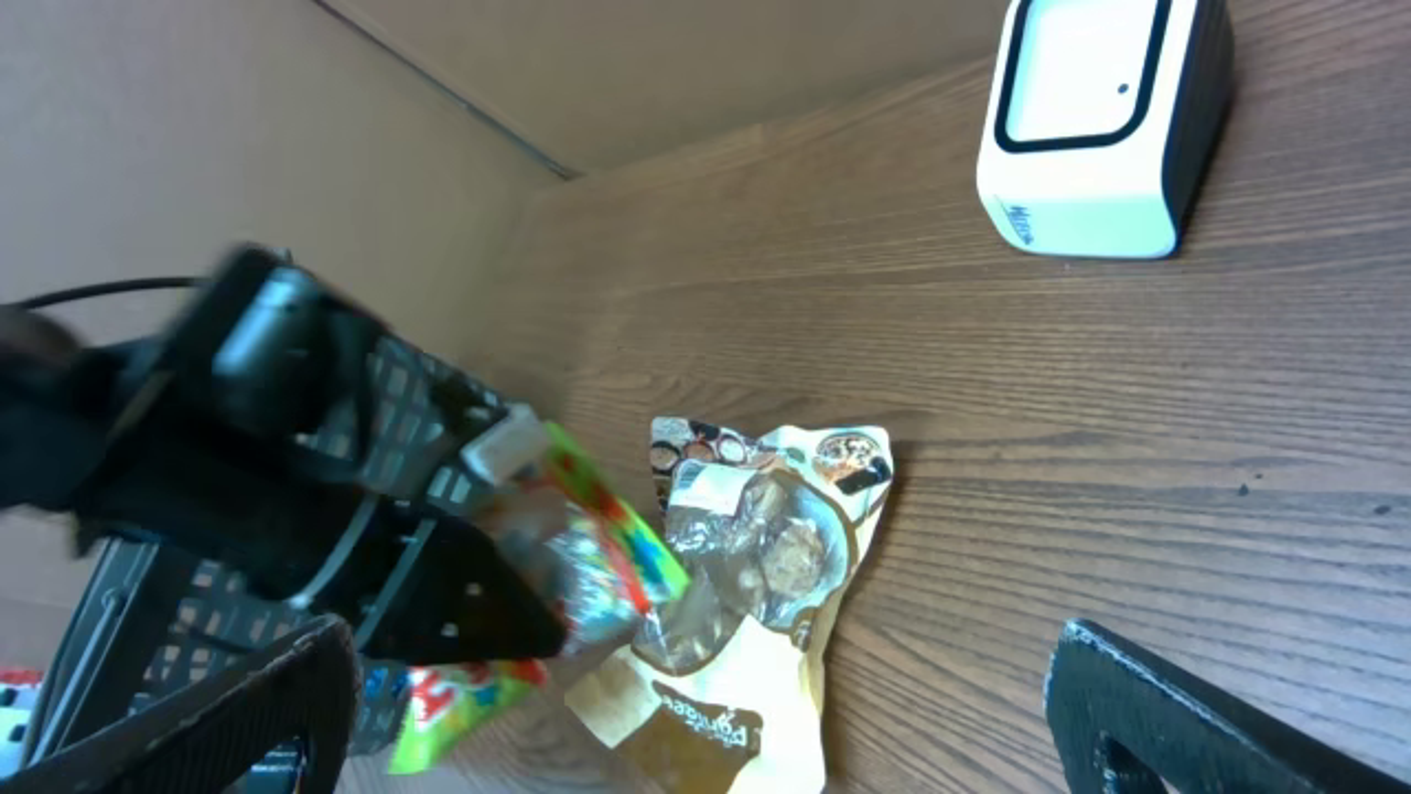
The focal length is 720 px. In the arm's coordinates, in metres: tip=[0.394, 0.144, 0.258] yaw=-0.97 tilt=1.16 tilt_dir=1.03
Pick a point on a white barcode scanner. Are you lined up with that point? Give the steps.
White barcode scanner: pixel (1110, 95)
Spot straight below the gripper: (1201, 773)
Error right in the picture ≈ 0.063 m (measured in the arm's xy plane; from this camera angle, the point appears left of the landing spot)
Error up in the picture ≈ 0.261 m
Picture right, in the arm's axes = (cos(yaw), sin(yaw)) = (cos(-0.97), sin(-0.97)) = (0.565, -0.825)
Picture up, in the arm's axes = (-sin(yaw), cos(yaw)) = (0.825, 0.565)
Move = error right × picture right + error up × picture up = 0.063 × (0.565, -0.825) + 0.261 × (0.825, 0.565) = (0.251, 0.095) m
Goal = tip + move = (0.394, 0.144) + (0.251, 0.095) = (0.645, 0.239) m
Length of the move = √(0.251² + 0.095²) = 0.268 m
Lined up (within 0.02 m)? 0.268 ≥ 0.02, so no
